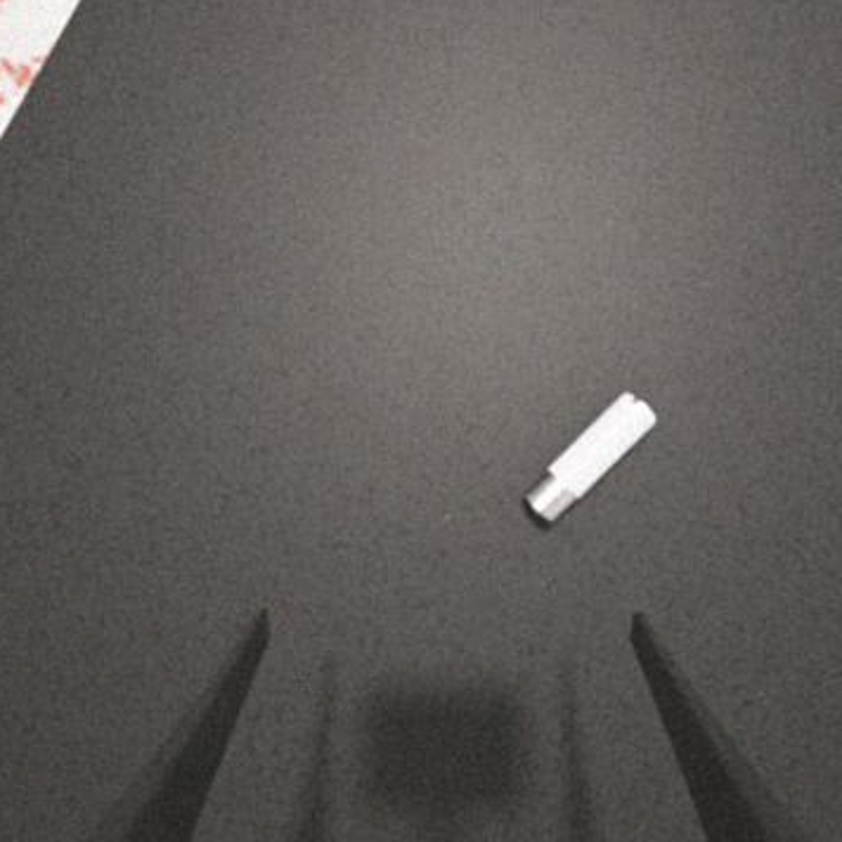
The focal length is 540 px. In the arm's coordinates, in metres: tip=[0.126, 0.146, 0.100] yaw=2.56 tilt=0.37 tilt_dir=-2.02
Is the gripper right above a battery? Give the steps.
Battery: at (590, 457)
Where the gripper would land: (461, 547)
Offset right in the picture ~ 0.057 m
Offset up in the picture ~ 0.042 m
Picture right, in the arm's axes = (cos(yaw), sin(yaw)) = (cos(2.56), sin(2.56)) = (-0.836, 0.549)
Picture up, in the arm's axes = (-sin(yaw), cos(yaw)) = (-0.549, -0.836)
Move = offset right * picture right + offset up * picture up = 0.057 * (-0.836, 0.549) + 0.042 * (-0.549, -0.836) = (-0.071, -0.004) m
Target = tip + move = (0.126, 0.146) + (-0.071, -0.004) = (0.055, 0.142) m
Distance to move = sqrt((-0.071)**2 + (-0.004)**2) = 0.071 m
Lined up (within 0.02 m)? 0.071 >= 0.02, so no
